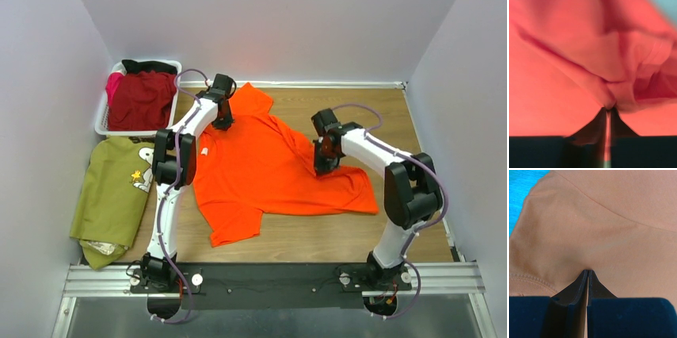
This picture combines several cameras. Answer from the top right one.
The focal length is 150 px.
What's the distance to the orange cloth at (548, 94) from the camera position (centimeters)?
17.9 cm.
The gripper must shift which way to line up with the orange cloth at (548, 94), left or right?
Left.
